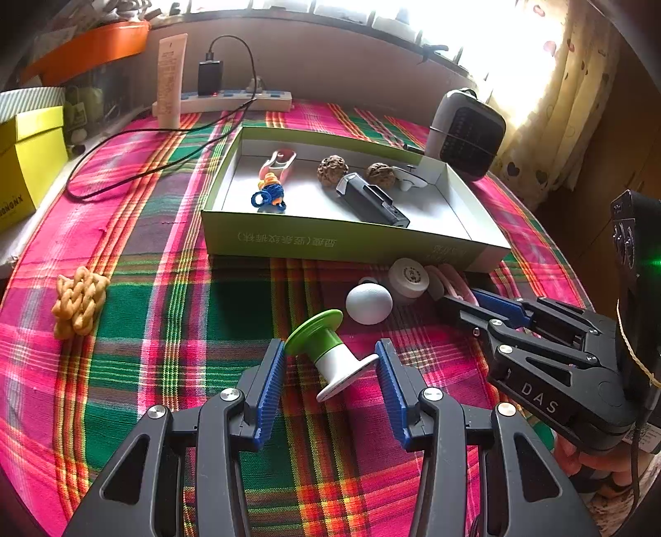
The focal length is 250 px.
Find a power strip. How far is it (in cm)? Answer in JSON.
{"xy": [274, 101], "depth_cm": 34.5}
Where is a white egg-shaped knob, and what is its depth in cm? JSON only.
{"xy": [368, 300], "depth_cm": 13.4}
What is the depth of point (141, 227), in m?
0.153
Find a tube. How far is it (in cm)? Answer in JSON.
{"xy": [170, 109], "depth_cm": 23.5}
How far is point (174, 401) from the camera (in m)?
0.097
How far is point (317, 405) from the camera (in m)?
0.114
